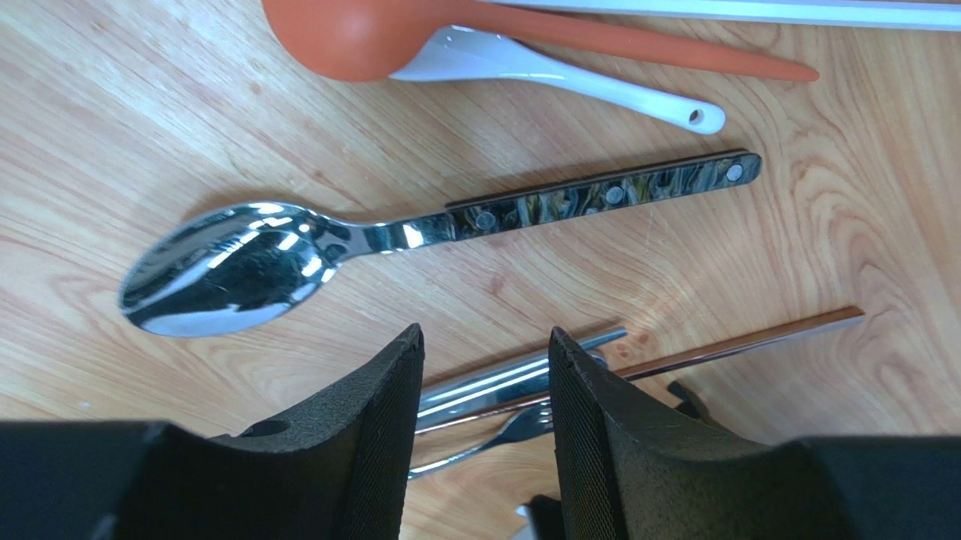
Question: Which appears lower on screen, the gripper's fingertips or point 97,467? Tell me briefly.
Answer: Point 97,467 is lower in the photo.

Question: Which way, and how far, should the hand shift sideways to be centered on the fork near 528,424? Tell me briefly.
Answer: 2.1 cm right to line up with the fork near 528,424.

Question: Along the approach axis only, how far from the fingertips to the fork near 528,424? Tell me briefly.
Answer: 1.3 cm more.

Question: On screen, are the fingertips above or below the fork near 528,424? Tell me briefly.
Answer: The fingertips appear above the fork near 528,424 in the image.

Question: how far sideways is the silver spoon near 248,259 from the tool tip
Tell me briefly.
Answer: About 7.4 cm left, I think.

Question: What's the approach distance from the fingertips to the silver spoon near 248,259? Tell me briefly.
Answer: Something like 1.8 cm.

